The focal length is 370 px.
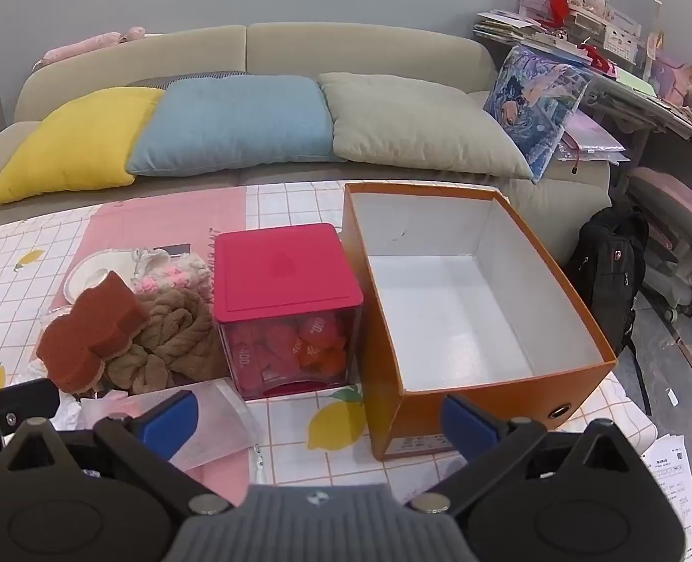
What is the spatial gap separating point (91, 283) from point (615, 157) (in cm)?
126.5

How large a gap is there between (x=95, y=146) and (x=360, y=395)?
2.312 ft

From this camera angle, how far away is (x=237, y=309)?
0.917 feet

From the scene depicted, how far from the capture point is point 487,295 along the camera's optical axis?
48.6cm

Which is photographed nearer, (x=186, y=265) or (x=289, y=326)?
(x=289, y=326)

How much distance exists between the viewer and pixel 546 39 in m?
0.95

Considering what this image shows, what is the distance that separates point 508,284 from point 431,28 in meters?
1.39

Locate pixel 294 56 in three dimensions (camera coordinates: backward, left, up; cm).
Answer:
(-115.3, 16.7, 79.6)

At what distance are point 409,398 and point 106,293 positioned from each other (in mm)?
281

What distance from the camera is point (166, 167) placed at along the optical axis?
0.65 meters

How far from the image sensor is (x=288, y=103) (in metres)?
0.73

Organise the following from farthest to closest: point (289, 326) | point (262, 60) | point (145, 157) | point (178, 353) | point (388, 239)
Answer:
point (262, 60) → point (145, 157) → point (388, 239) → point (178, 353) → point (289, 326)

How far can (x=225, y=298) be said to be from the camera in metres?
0.29

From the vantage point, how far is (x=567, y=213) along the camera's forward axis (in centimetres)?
86.9

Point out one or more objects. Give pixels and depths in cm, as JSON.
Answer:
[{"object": "open orange box", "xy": [468, 289], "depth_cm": 49.3}, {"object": "red-lidded cube", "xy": [286, 294], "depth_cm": 29.7}]

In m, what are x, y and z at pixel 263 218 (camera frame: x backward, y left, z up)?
(-0.582, 0.129, 0.099)

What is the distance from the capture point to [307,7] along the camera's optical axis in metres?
1.18
